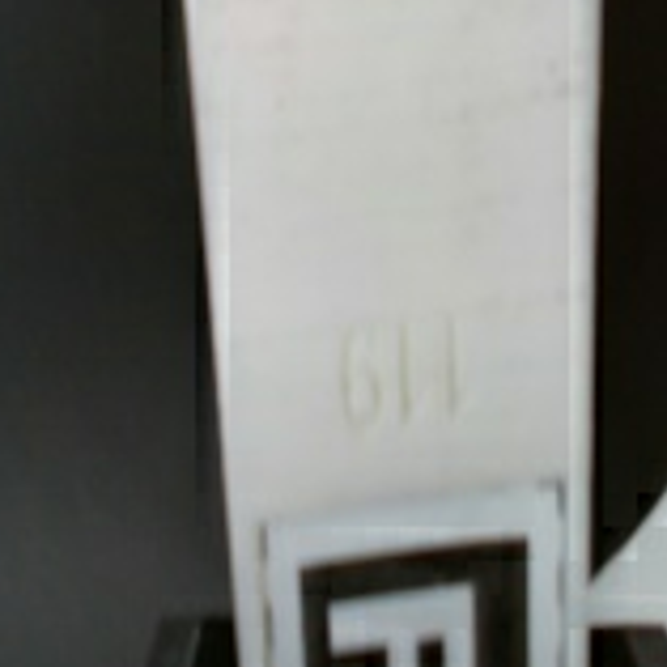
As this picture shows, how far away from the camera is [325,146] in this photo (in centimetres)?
6.0

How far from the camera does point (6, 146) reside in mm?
96

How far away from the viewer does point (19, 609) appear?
0.109 metres

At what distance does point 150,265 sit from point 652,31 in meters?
0.076

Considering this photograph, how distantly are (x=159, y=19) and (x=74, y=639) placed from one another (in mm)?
57

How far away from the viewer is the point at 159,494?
4.15 inches

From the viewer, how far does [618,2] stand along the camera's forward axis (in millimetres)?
95

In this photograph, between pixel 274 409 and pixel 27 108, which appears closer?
pixel 274 409

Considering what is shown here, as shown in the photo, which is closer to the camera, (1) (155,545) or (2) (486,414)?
(2) (486,414)

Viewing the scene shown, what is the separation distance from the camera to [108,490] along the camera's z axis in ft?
0.345

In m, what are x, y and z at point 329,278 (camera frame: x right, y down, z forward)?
(0.000, -0.003, 0.062)

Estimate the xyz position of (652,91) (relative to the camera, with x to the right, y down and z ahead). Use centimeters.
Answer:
(4.7, -2.0, 9.7)

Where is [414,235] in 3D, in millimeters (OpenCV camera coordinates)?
(7, -5, 61)

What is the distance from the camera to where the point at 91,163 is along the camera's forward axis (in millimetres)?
97

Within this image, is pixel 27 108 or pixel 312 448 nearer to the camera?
pixel 312 448

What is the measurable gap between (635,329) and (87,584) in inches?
3.50

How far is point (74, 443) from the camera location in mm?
104

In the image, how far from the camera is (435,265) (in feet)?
0.202

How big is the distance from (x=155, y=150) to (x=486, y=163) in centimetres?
5.4
